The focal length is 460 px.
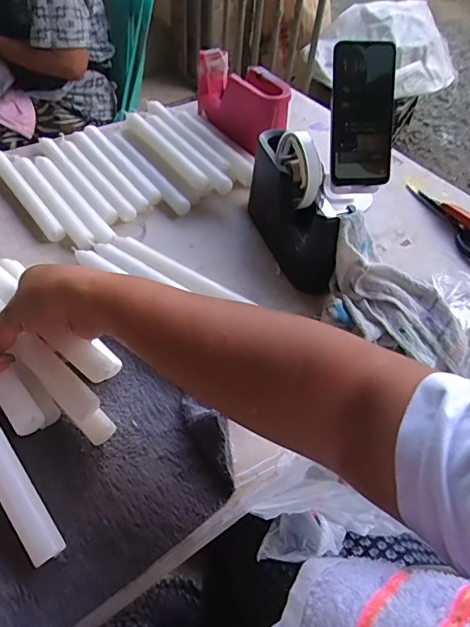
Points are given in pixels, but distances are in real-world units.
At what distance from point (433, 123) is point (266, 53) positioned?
1.13 metres

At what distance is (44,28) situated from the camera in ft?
3.22

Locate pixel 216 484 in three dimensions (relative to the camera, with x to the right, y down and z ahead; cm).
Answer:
(-1.5, 13.7, 36.6)

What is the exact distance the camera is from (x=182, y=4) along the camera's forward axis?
7.160ft

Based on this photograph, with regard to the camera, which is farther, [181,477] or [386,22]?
[386,22]

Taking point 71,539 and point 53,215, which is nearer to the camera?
point 71,539

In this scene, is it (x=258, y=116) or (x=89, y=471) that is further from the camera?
(x=258, y=116)

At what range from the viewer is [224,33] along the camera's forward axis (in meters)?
2.00

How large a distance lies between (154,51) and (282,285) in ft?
7.88

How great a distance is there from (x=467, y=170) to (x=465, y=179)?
54 millimetres

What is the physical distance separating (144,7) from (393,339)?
3.513ft

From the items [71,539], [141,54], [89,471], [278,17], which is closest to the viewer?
[71,539]

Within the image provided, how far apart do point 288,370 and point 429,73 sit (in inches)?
85.50

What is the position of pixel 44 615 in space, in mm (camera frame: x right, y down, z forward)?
(-127, 201, 304)

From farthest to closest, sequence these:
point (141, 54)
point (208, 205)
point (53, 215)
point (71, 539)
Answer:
1. point (141, 54)
2. point (208, 205)
3. point (53, 215)
4. point (71, 539)

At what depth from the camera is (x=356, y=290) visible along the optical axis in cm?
48.4

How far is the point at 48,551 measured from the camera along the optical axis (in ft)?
1.04

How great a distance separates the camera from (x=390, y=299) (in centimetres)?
47.4

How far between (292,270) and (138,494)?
295 mm

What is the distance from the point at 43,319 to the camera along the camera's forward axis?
0.34 m

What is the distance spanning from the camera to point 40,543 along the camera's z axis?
316 mm

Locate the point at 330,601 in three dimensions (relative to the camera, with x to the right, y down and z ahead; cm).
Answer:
(4.5, 13.5, 21.3)

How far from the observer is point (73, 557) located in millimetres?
325
